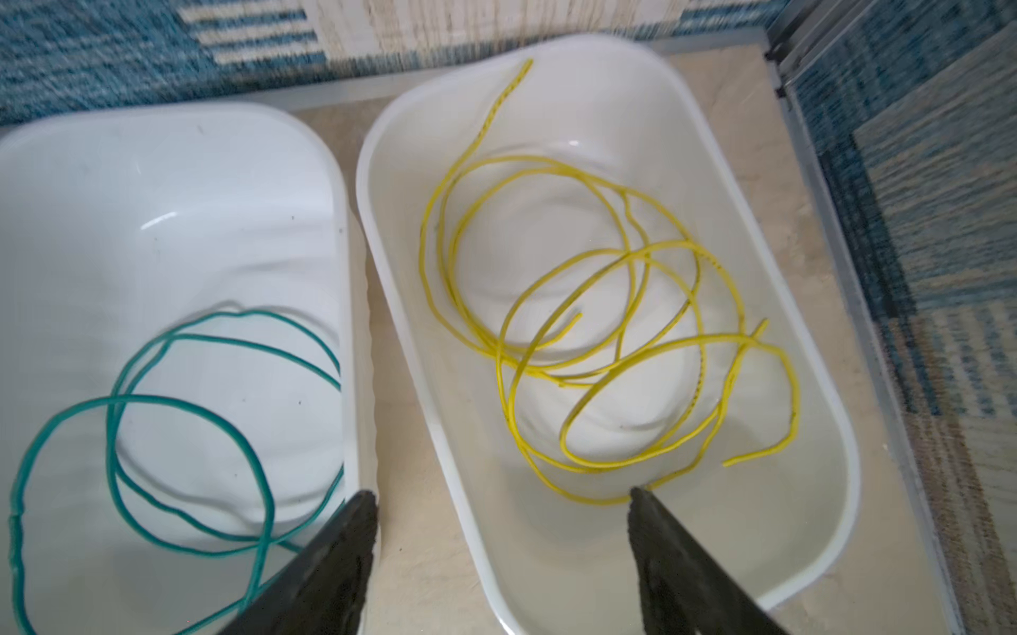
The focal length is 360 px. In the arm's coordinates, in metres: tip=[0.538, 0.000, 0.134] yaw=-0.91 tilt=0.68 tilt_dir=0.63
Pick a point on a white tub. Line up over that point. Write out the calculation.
White tub: pixel (601, 109)
Spot straight below the gripper: (494, 453)
Error right in the image ≈ 0.060 m
Error up in the image ≈ 0.176 m
Image right, in the arm's axes = (cos(yaw), sin(yaw)) = (cos(-0.91), sin(-0.91)) = (0.614, -0.790)
Image up, in the arm's axes = (-sin(yaw), cos(yaw)) = (0.790, 0.614)
Move = error right × image right + error up × image up = 0.060 × (0.614, -0.790) + 0.176 × (0.790, 0.614) = (0.176, 0.061) m
New position = tip + move = (0.538, 0.000) + (0.176, 0.061) = (0.714, 0.061) m
Distance to move = √(0.176² + 0.061²) = 0.186 m
Lined up before the move (within 0.02 m)? 0.186 ≥ 0.02, so no
